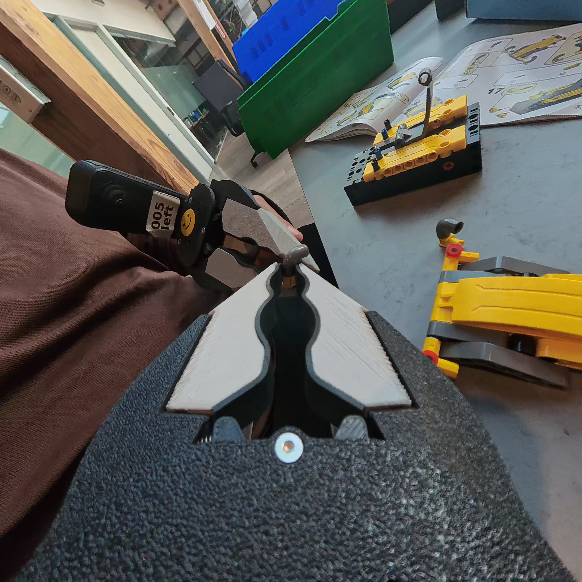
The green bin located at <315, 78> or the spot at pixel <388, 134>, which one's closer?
the spot at pixel <388, 134>
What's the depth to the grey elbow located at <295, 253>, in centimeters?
14.4 cm
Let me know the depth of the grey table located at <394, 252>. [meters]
0.188 m
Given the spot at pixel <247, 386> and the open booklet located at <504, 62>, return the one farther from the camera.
the open booklet located at <504, 62>
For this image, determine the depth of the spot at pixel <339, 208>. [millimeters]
264 mm
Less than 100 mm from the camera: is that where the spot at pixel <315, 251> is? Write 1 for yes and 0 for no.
0
